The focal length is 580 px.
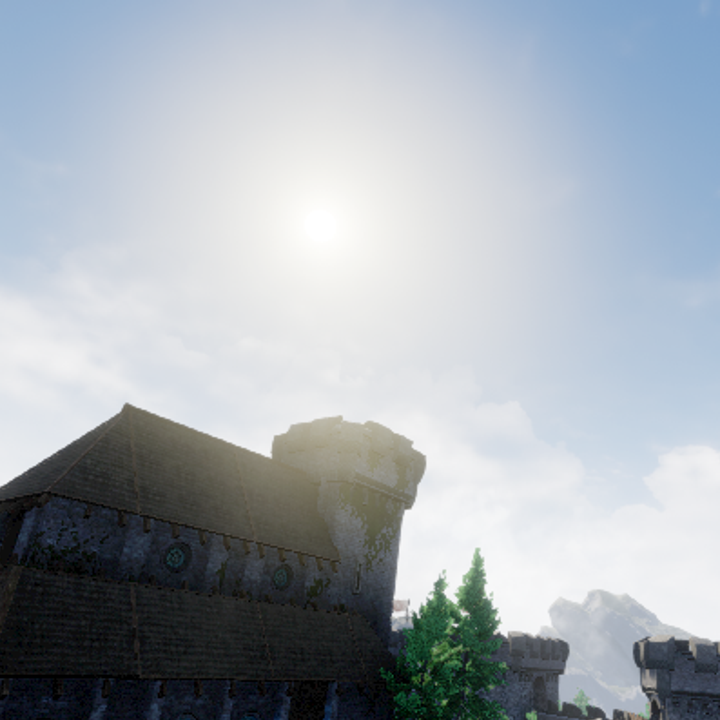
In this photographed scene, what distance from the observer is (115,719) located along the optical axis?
19818 millimetres

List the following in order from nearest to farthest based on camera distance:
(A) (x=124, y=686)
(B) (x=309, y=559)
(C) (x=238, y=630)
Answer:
(A) (x=124, y=686), (C) (x=238, y=630), (B) (x=309, y=559)

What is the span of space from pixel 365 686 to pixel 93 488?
16113 millimetres

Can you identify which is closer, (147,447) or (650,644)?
(147,447)

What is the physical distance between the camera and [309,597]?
30.4m

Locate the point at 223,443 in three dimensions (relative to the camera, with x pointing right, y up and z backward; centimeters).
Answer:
(-722, -496, -3282)

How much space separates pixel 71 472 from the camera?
2423cm

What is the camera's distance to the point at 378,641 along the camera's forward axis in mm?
30485

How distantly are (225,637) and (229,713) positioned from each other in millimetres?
2931

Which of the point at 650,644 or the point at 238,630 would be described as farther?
the point at 650,644

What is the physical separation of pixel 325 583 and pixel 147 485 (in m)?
11.3

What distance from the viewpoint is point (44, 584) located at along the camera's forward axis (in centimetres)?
2070

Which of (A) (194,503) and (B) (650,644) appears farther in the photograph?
(B) (650,644)

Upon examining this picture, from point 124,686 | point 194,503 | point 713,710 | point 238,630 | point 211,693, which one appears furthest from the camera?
point 713,710

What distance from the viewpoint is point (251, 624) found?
2535 centimetres

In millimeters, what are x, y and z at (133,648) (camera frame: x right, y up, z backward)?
(-7995, -10529, -20930)

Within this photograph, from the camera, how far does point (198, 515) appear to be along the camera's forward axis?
2725 centimetres

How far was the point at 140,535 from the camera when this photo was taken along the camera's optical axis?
25069 mm

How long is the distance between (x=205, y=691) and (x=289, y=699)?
13.0ft

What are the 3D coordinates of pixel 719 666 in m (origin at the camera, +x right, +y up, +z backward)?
(24.42, -21.06, -34.17)

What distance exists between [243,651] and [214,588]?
318cm

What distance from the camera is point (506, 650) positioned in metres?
50.7

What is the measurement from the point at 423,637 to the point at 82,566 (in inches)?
595
